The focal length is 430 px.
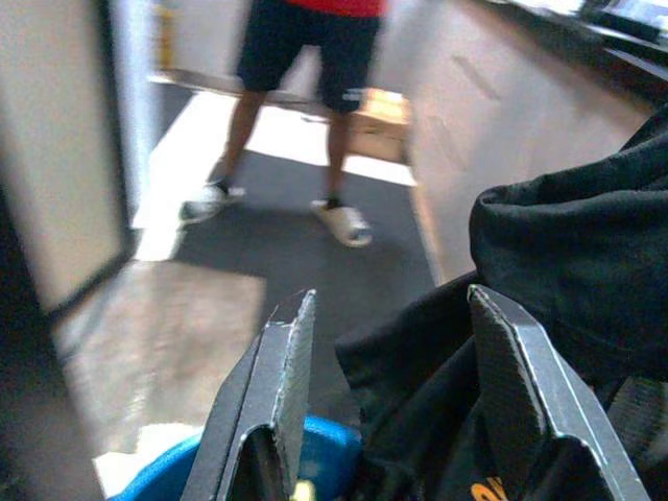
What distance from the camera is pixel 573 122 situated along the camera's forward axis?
917 millimetres

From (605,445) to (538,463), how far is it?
1.1cm

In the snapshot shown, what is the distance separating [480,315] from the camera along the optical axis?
0.323ft

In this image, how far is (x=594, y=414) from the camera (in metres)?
0.069

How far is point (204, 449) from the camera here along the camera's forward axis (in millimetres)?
68

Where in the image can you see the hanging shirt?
(564, 271)

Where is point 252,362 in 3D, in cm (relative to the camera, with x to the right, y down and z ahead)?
(-1.6, 2.1, 8.1)

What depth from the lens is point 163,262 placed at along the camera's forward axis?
3.873 feet

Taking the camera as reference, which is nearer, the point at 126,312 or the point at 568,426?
the point at 568,426

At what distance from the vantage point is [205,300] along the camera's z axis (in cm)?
112.5

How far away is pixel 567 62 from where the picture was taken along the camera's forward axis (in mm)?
968

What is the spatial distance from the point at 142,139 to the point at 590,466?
117.4 cm

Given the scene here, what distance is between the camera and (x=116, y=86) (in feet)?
2.971

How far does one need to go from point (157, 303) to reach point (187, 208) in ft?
1.179

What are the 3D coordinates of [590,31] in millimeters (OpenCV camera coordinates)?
(532, -460, 888)

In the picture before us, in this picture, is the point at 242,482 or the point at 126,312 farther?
the point at 126,312

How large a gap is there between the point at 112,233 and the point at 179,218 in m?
0.270

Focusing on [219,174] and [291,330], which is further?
[219,174]
